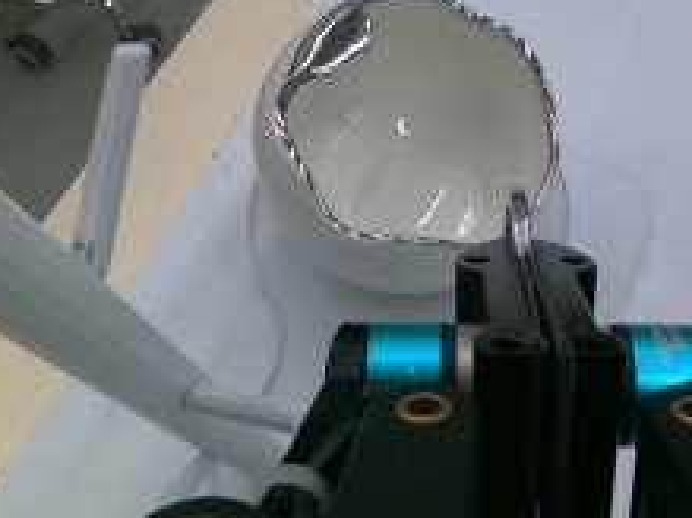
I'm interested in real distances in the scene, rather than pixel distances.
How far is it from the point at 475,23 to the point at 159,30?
44.73 inches

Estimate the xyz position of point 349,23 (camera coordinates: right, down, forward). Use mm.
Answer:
(2, -95, 279)

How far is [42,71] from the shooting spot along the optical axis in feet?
4.445

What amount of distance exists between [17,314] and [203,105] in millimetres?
323

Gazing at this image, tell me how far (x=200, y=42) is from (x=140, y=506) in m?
0.298

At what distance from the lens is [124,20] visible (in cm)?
132.0

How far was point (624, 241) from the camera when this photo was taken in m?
0.346

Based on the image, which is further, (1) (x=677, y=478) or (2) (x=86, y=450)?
(2) (x=86, y=450)

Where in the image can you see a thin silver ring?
(516, 216)

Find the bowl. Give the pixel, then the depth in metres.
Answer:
[415, 156], 0.363 metres

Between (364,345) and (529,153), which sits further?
(529,153)

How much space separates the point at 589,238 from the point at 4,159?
3.854 feet

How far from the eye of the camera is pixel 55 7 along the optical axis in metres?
1.375

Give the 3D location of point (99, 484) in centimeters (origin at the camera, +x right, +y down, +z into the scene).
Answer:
(-11.1, 10.4, 33.4)

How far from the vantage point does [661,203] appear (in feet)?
1.158

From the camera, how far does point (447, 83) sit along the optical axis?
1.090ft

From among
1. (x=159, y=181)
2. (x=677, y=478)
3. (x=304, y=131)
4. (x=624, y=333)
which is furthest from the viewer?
(x=159, y=181)

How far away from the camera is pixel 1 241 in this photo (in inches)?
4.81

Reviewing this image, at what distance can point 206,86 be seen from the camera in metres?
0.448
